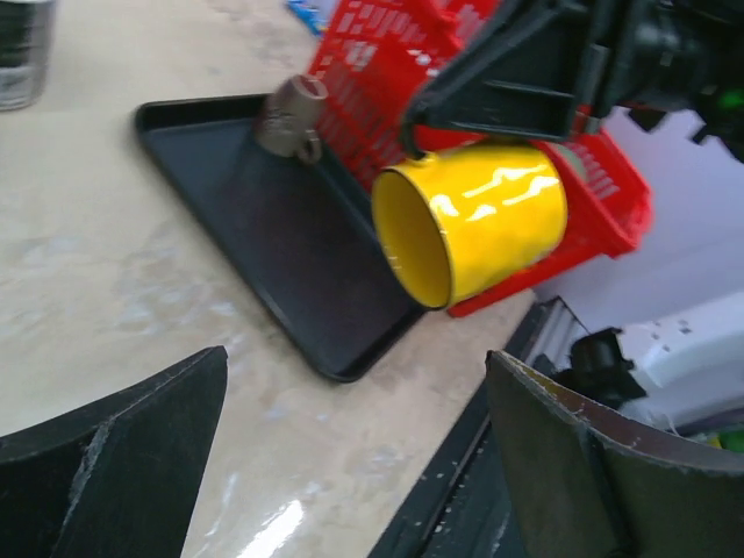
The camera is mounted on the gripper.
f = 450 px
Query: From the camera's view, which side of the gripper is the mug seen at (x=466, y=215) not on, right or left?
[A] left
[B] right
Result: [A] left
Query: If a tag for the gripper must sit beside it facing away from the mug, should it go on the gripper's left or right side?
[A] left
[B] right
Result: [A] left
